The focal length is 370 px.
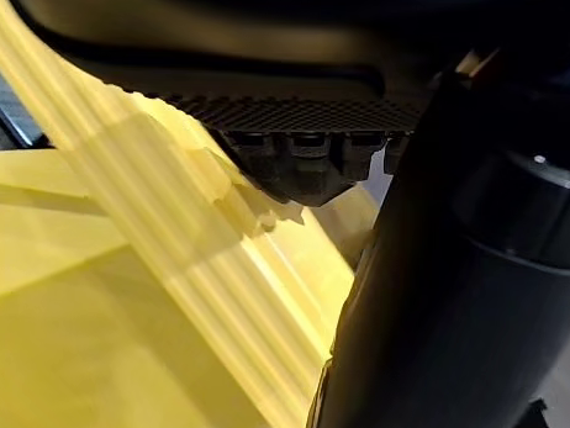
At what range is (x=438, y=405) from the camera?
5.8cm

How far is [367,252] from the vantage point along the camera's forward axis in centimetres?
7.2

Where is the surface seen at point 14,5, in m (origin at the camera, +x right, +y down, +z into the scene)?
(-0.037, -0.029, 0.056)

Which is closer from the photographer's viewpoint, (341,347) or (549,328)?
(549,328)

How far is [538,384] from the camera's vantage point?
55 millimetres

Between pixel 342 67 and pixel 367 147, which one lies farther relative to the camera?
pixel 367 147

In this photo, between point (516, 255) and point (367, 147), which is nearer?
point (516, 255)

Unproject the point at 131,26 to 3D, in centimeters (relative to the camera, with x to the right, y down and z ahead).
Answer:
(-2.1, -2.6, 5.4)

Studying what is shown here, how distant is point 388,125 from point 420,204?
0.03 metres

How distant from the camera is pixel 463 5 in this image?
0.142 ft

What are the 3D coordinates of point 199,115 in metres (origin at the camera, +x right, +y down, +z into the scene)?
(-0.018, -0.022, 0.084)

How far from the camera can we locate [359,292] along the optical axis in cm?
7.0

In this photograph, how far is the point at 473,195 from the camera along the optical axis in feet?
0.15

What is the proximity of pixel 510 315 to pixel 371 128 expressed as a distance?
0.160 ft

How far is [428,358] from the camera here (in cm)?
5.6

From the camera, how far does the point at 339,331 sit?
2.98 inches

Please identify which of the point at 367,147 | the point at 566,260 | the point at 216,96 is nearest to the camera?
the point at 566,260

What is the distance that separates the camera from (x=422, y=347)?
56mm

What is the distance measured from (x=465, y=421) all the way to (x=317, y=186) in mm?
75

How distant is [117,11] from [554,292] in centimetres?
7.0

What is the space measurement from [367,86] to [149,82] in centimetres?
3.5

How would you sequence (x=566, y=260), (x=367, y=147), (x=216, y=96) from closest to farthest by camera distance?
(x=566, y=260) < (x=216, y=96) < (x=367, y=147)

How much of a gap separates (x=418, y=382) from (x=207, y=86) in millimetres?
60
